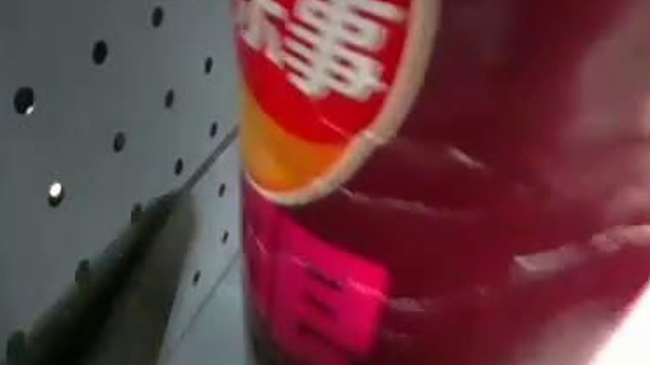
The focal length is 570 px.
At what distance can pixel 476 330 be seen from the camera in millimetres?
63

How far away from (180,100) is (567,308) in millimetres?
137

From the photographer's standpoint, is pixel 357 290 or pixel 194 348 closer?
pixel 357 290

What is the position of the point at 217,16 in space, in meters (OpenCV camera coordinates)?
(-0.032, -0.050, 0.184)

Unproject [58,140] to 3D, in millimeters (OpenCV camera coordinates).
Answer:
(-56, -9, 127)

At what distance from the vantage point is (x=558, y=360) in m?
0.067

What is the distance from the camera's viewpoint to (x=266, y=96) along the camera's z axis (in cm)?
6.0

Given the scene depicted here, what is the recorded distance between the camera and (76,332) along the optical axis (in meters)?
0.088

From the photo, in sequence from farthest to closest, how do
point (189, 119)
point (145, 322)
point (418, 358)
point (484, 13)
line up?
point (189, 119)
point (145, 322)
point (418, 358)
point (484, 13)

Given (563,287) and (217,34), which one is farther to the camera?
(217,34)

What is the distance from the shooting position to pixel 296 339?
7.4 centimetres

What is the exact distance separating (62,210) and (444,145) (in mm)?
106

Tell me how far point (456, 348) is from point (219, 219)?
16.2cm

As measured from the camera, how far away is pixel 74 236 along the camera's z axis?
13.9 centimetres

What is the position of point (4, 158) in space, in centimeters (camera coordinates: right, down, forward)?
(-6.0, -0.4, 11.3)

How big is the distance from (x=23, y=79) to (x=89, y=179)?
0.032m

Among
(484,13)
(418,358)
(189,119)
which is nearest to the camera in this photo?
(484,13)

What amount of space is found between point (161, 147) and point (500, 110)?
0.135 metres

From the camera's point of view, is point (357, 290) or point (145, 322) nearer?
point (357, 290)

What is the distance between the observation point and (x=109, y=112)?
0.142 m

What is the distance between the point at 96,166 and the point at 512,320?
4.37 inches

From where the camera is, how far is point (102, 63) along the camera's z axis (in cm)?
13.5

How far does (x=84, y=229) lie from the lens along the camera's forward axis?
14.2 cm
